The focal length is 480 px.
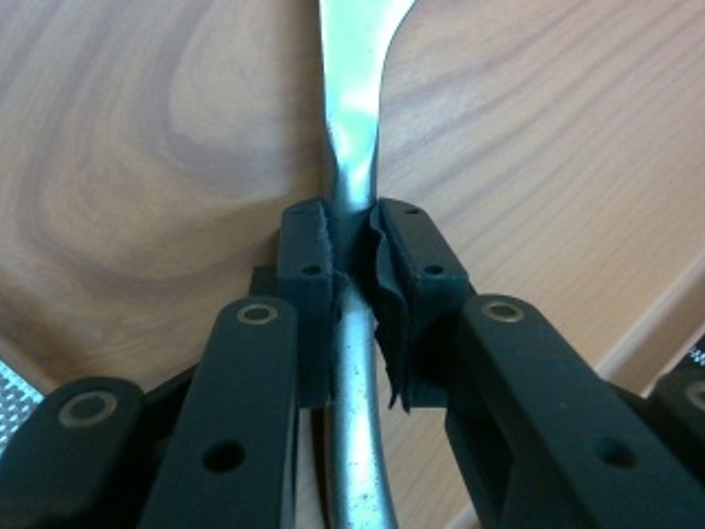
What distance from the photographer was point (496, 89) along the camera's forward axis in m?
0.13

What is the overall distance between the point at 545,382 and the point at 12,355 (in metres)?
0.10

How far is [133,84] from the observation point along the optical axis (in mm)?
90

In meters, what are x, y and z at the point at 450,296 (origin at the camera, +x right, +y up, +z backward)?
(0.016, -0.005, -0.079)

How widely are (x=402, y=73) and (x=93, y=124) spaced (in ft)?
0.23

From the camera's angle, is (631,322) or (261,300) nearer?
(261,300)

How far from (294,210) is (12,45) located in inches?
2.34

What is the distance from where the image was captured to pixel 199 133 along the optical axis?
0.318 ft

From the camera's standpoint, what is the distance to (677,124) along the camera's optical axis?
160 mm

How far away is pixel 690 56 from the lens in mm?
158

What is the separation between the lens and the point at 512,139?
0.437 feet

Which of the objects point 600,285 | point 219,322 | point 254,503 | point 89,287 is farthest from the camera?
point 600,285

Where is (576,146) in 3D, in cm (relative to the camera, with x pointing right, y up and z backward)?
(6.5, 3.4, -14.4)

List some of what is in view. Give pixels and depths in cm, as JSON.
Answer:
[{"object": "knife", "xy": [353, 122], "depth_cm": 9.8}]

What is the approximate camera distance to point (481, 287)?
0.14 m

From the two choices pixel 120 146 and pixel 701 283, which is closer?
pixel 120 146

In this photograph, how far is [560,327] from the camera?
15.2 centimetres
